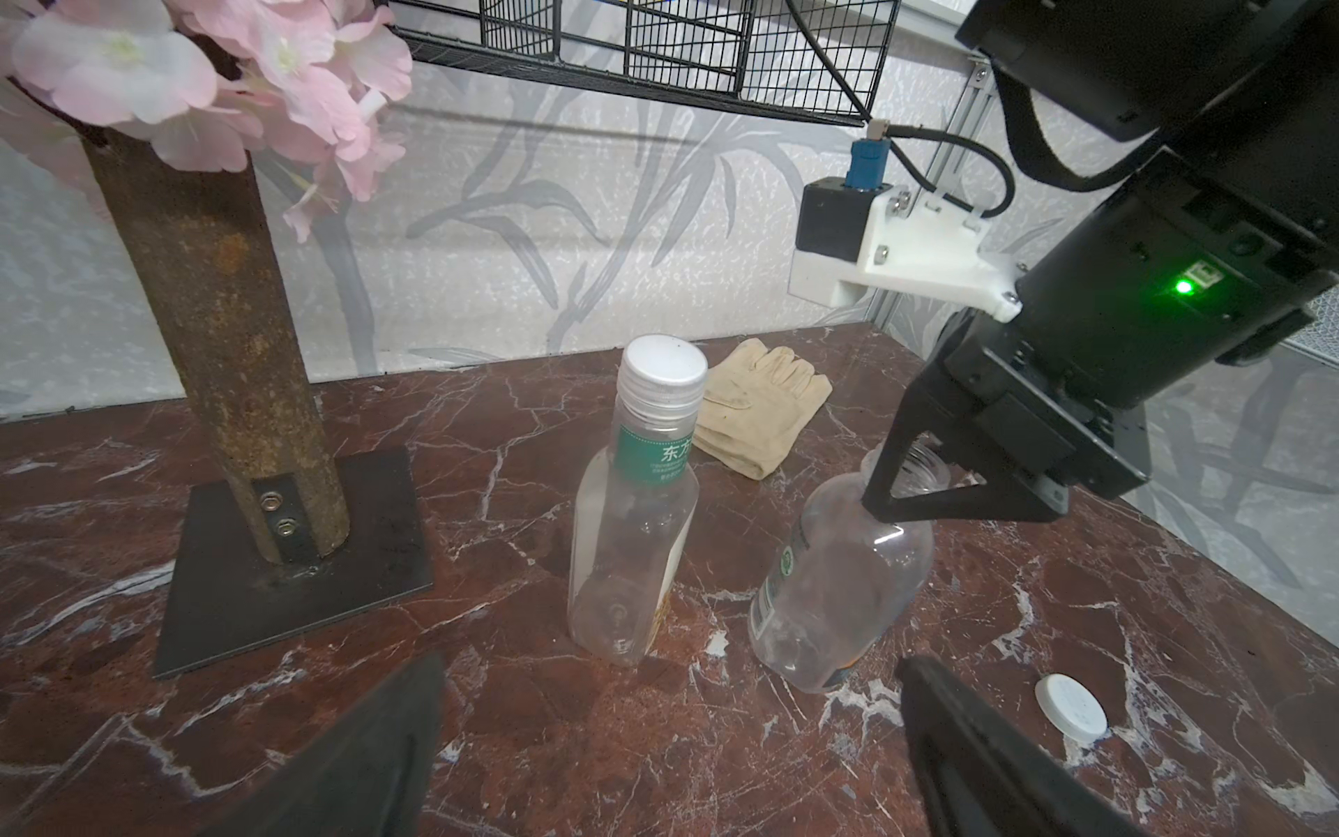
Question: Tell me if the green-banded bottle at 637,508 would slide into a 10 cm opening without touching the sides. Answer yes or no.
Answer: yes

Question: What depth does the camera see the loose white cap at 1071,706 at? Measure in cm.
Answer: The depth is 33.6 cm.

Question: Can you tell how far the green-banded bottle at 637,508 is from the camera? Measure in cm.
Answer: Approximately 23.4 cm.

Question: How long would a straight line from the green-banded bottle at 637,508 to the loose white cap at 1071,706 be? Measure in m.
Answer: About 0.356 m apart.

